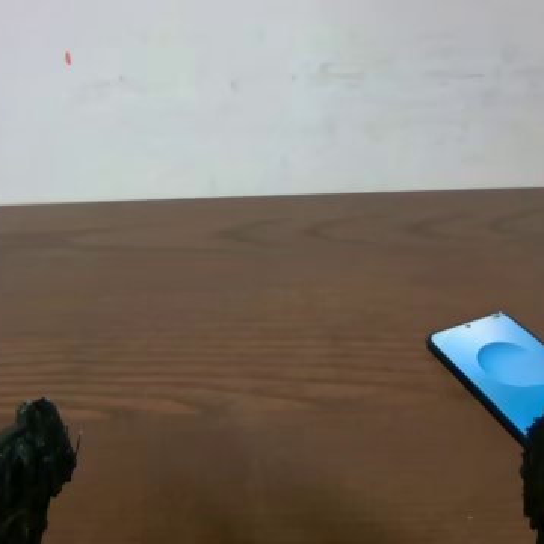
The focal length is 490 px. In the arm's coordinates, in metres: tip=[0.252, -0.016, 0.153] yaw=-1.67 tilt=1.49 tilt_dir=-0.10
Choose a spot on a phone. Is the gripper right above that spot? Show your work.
Phone: at (511, 370)
Where the gripper would land: below the image
Gap right in the image ≈ 0.146 m
Gap up in the image ≈ 0.187 m
Image right, in the arm's axes = (cos(yaw), sin(yaw)) = (cos(-1.67), sin(-1.67)) = (-0.099, -0.995)
Image up, in the arm's axes = (-sin(yaw), cos(yaw)) = (0.995, -0.099)
Move = gap right × image right + gap up × image up = 0.146 × (-0.099, -0.995) + 0.187 × (0.995, -0.099) = (0.172, -0.164) m
Target = tip + move = (0.252, -0.016) + (0.172, -0.164) = (0.424, -0.180) m
Distance to move = √(0.172² + (-0.164)²) = 0.238 m
Lined up (within 0.02 m)? 0.238 ≥ 0.02, so no
